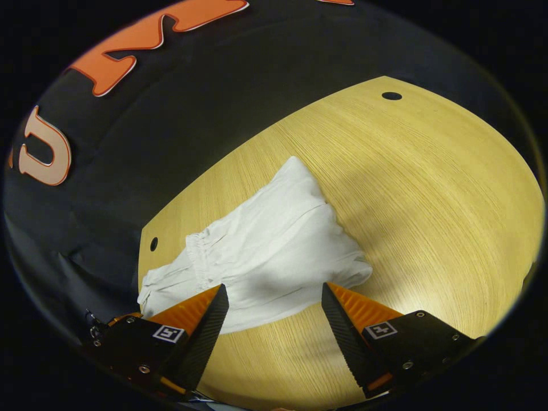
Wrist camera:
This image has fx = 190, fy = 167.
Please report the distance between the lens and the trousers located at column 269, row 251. Seen from the camera, the trousers located at column 269, row 251 lie at a depth of 23.9 centimetres.
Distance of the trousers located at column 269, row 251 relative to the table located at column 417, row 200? Between the table located at column 417, row 200 and the trousers located at column 269, row 251, the distance is 22.7 centimetres.
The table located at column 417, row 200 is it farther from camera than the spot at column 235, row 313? No.
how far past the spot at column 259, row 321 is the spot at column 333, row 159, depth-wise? Seen from the camera, the spot at column 333, row 159 lies further off than the spot at column 259, row 321 by about 8.9 centimetres.
